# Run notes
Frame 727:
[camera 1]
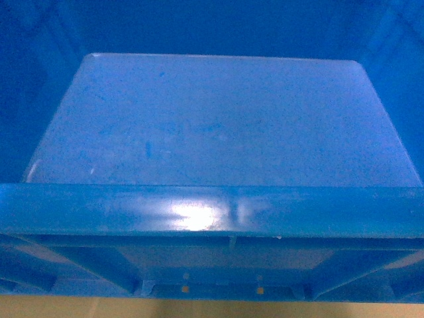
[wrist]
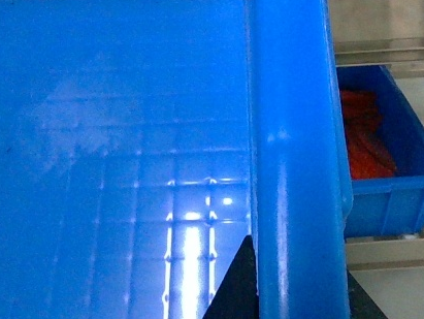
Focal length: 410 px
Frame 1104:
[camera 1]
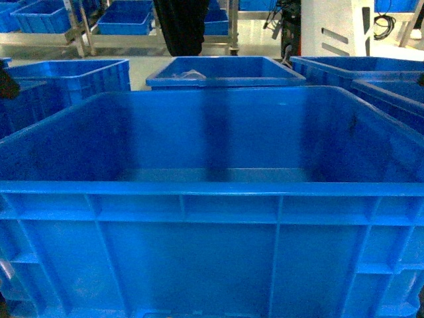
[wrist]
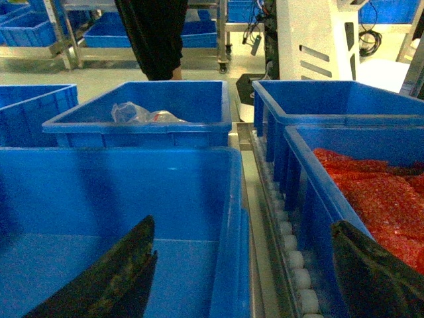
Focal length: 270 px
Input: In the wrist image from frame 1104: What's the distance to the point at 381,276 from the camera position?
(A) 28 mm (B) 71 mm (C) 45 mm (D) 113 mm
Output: B
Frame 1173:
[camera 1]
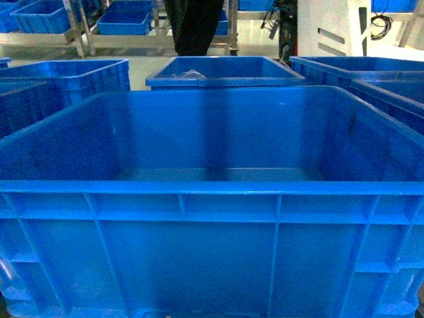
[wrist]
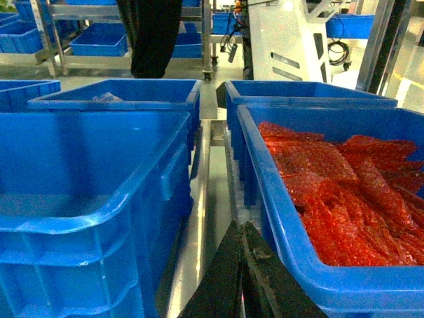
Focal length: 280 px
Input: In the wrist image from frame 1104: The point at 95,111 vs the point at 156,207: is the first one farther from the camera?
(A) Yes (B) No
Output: A
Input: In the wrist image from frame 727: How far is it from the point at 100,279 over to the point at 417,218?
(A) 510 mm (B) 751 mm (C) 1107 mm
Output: B
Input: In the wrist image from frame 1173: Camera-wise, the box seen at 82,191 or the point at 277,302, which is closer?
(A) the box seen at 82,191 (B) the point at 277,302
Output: B
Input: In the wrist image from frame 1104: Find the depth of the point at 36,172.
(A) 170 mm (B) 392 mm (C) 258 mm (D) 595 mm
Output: B
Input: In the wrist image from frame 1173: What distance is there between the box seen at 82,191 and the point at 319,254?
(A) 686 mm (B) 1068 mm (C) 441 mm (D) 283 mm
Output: C
